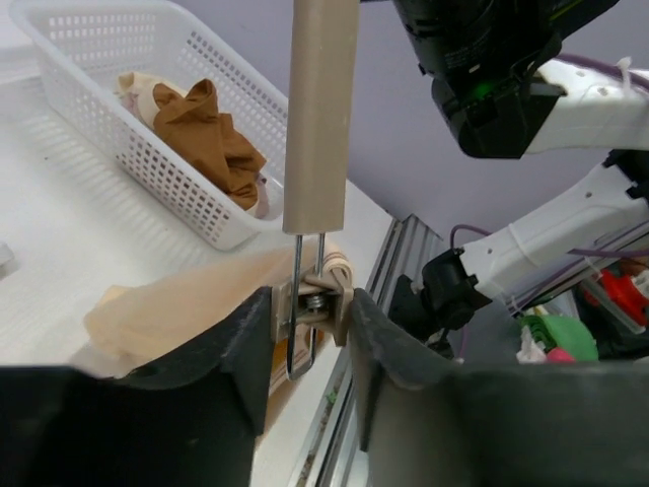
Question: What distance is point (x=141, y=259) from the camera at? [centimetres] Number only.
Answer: 41.6

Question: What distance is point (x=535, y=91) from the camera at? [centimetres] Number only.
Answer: 27.6

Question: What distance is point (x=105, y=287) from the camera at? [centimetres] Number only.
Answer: 37.8

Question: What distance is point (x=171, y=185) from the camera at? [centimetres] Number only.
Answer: 42.7

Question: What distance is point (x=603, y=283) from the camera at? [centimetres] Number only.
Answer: 123.3

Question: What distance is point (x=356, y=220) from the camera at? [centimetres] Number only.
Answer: 70.8

